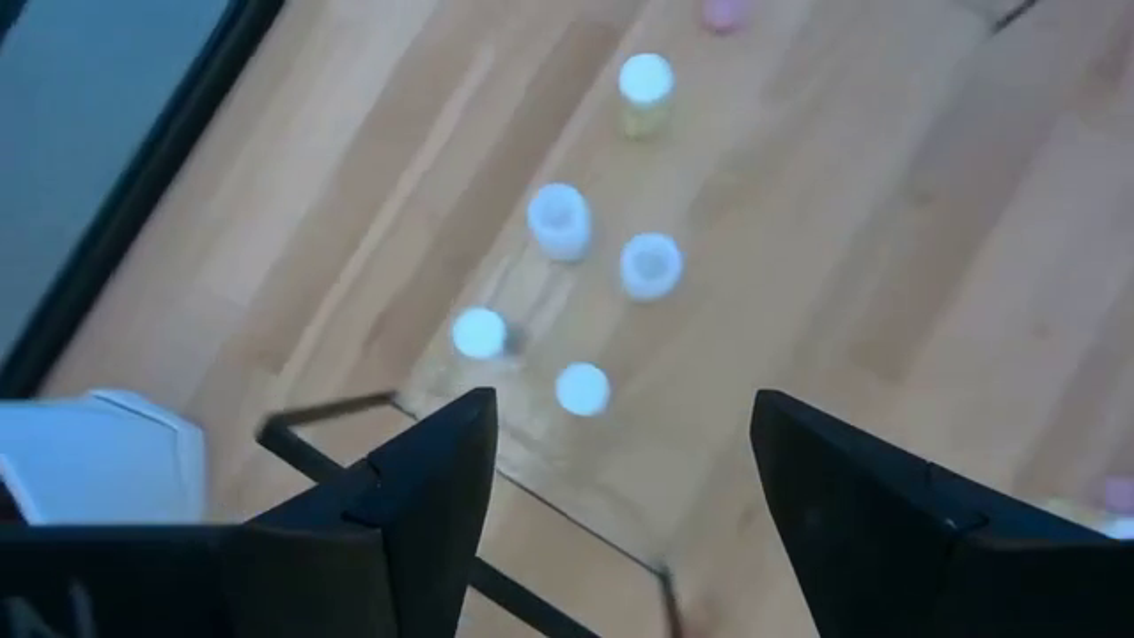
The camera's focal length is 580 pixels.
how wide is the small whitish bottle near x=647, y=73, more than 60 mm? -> No.
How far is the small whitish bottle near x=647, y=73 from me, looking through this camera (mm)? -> 302
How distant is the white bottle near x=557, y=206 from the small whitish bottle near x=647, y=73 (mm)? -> 85
